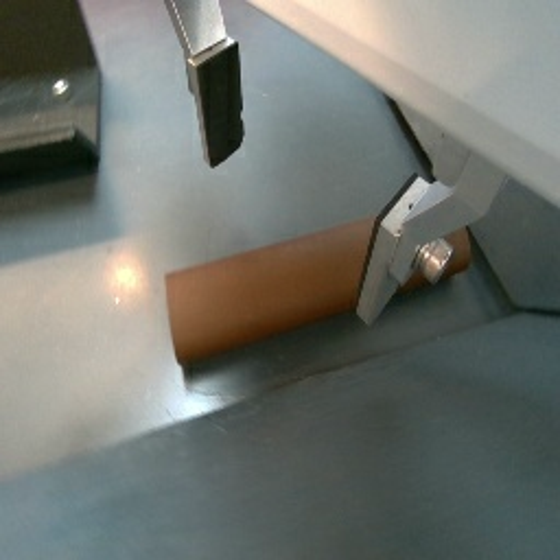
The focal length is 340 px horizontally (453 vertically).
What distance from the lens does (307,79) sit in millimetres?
264

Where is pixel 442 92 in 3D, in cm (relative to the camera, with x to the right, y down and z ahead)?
(3.3, -2.7, 6.5)

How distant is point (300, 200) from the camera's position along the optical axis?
0.21 metres

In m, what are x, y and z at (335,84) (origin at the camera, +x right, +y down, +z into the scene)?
(0.048, -0.114, 0.263)

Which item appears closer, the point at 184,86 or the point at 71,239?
the point at 71,239

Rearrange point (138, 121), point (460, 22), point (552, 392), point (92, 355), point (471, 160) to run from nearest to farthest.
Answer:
point (460, 22)
point (471, 160)
point (552, 392)
point (92, 355)
point (138, 121)

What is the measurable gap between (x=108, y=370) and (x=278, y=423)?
8.6cm

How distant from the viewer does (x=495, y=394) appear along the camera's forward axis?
12.0 cm

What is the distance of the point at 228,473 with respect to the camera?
111 mm

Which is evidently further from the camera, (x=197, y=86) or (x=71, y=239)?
(x=71, y=239)

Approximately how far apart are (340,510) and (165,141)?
202 millimetres

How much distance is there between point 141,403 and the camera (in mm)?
154

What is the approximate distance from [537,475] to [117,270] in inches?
7.33

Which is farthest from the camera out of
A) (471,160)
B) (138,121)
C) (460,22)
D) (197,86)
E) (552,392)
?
(138,121)

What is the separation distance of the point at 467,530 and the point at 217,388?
10.6cm

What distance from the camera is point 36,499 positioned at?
0.12 meters

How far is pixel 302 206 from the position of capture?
207 mm

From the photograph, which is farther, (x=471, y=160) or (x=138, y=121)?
(x=138, y=121)

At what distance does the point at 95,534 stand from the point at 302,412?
74mm

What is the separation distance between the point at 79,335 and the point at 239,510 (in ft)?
0.37

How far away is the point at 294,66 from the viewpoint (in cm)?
27.2

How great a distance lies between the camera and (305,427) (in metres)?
0.12

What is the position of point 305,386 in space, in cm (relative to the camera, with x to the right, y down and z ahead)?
(1.3, 3.4, 14.5)
